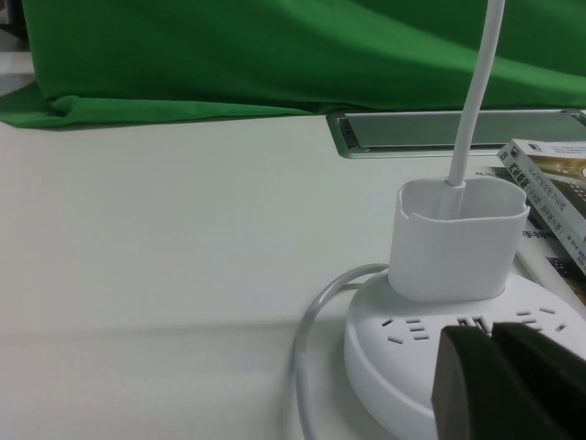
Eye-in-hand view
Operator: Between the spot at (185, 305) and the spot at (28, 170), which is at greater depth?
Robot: The spot at (28, 170)
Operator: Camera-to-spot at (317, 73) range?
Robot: 60.9 centimeters
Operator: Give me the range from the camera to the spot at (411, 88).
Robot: 62.5 centimeters
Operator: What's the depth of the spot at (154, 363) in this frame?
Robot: 32.2 centimeters
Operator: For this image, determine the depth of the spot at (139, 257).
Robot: 41.0 centimeters
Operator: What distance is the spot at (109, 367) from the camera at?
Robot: 32.0 centimeters
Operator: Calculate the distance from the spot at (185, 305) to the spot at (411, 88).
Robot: 38.9 centimeters
